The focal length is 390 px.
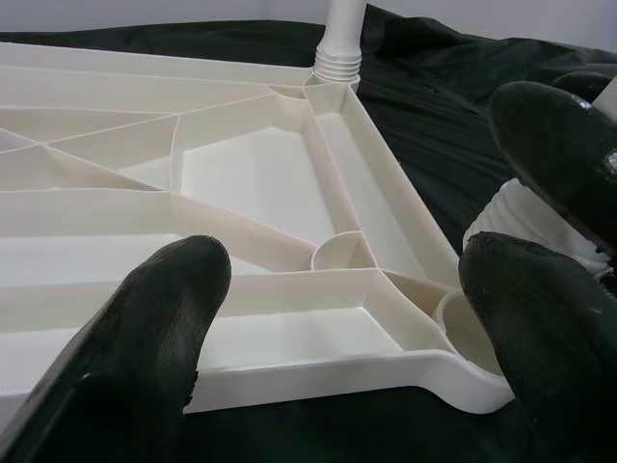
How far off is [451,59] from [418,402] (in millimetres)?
514

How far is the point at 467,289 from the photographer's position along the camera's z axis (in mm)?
102

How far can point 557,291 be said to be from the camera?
68mm

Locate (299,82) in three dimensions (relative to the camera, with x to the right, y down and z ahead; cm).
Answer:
(-1.5, -15.4, 40.4)

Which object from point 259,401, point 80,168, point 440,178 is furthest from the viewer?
point 440,178

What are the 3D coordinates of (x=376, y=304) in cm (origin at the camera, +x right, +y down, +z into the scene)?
(3.1, 3.6, 19.1)

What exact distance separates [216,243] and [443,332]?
11.1cm

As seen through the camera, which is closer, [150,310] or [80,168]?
[150,310]

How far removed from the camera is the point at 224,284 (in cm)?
9.9

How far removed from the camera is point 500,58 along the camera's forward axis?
0.537 meters

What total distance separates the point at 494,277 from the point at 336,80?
1.155 feet

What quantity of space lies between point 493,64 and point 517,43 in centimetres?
5.1

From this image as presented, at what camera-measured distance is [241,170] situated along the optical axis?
0.287 metres

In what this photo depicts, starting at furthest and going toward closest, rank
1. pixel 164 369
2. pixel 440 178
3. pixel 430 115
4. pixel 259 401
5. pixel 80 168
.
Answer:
pixel 430 115 > pixel 440 178 > pixel 80 168 > pixel 259 401 > pixel 164 369

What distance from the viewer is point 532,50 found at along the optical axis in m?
0.531

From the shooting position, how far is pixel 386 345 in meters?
0.183

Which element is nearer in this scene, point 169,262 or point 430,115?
point 169,262

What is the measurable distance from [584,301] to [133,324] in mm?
74

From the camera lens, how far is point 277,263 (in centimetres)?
21.1

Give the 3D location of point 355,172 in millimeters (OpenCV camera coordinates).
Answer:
(34, -48, 321)

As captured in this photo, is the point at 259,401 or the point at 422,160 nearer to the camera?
the point at 259,401

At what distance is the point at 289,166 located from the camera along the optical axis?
0.311 meters

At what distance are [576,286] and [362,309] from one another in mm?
137
